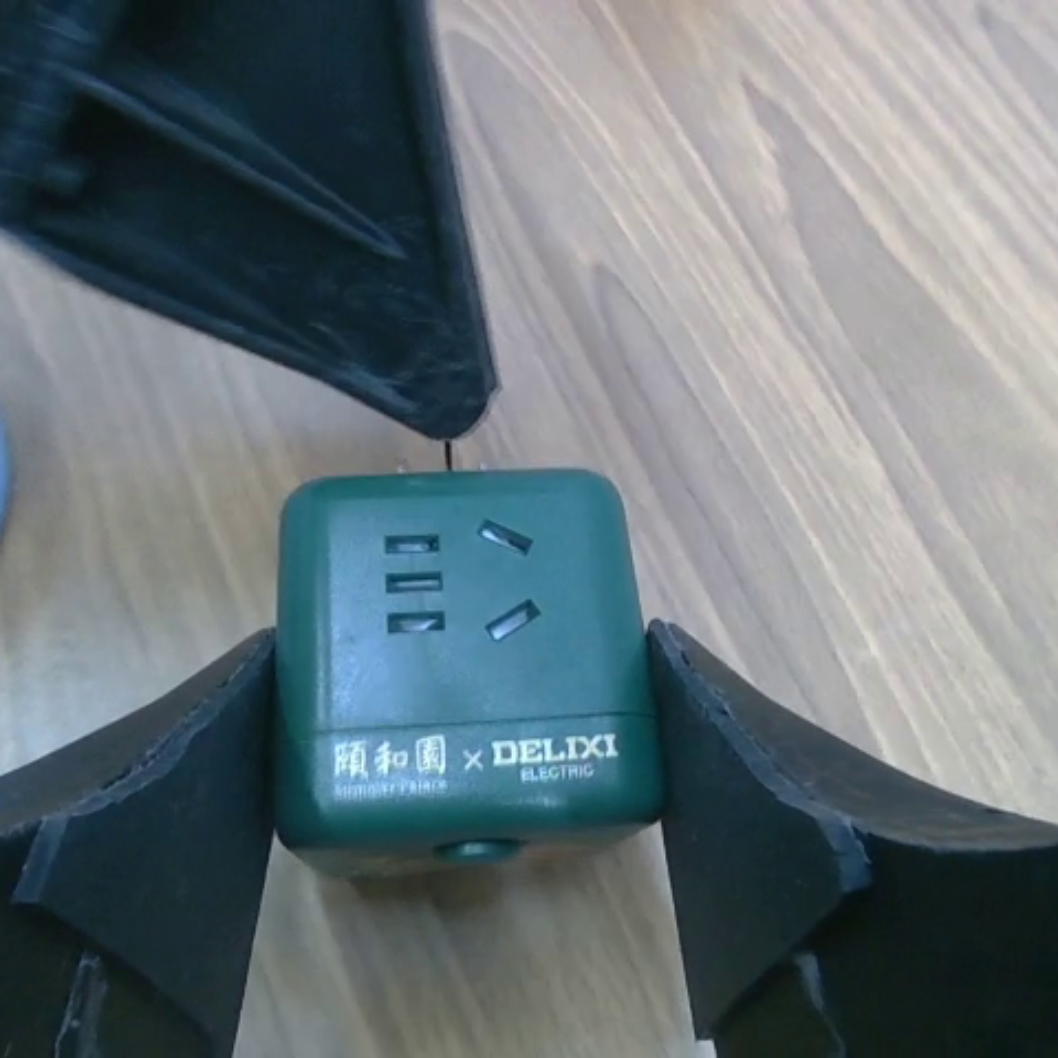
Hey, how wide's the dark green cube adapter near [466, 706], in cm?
About 5.3 cm.
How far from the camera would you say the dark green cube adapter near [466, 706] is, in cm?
Close to 12.3 cm.
